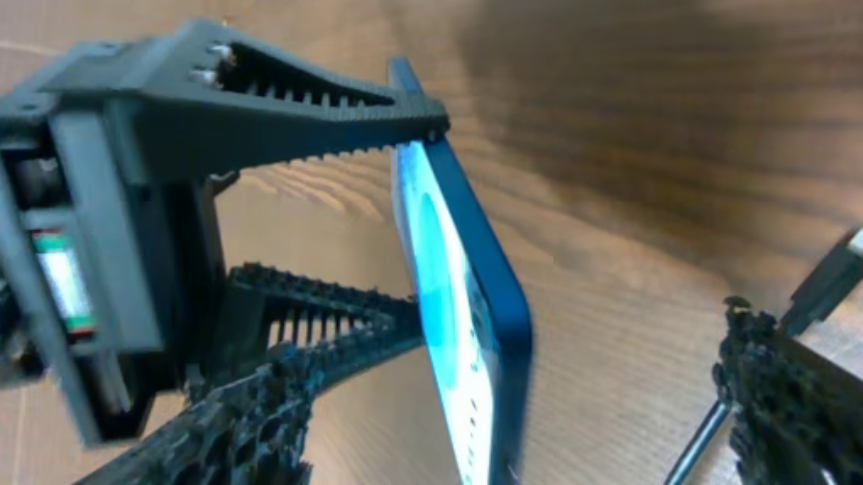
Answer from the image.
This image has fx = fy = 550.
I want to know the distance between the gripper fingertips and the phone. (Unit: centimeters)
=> 1.5 centimeters
